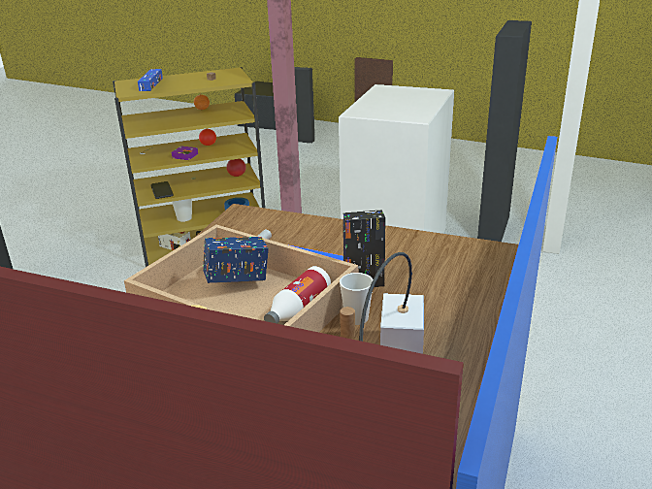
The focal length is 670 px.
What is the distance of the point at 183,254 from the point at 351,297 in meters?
0.438

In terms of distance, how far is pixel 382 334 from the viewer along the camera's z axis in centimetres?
121.8

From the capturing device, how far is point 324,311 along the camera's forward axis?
1.352 meters

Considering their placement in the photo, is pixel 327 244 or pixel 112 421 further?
pixel 327 244

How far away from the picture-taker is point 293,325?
1.257 metres

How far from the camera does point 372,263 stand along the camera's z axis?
1.463 meters

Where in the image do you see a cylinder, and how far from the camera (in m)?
(347, 322), 1.306 m

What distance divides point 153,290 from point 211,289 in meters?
0.163

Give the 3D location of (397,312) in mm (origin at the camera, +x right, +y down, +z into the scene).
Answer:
(133, 128, 1247)

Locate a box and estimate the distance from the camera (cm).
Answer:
(235, 259), 143.9 cm

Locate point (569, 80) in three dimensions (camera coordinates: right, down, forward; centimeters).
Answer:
(89.8, -60.8, 247.9)

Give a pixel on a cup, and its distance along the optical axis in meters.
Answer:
(356, 296), 1.327 meters

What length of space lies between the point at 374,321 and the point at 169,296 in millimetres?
422

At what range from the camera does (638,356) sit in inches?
87.04

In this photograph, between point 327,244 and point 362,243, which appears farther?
point 327,244

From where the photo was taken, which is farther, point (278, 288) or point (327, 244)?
point (327, 244)

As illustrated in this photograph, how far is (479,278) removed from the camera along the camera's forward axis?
59.56 inches

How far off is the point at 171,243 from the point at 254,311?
1.574 metres

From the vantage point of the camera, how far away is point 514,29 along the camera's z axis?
2564 millimetres

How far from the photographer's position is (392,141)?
2.435 metres
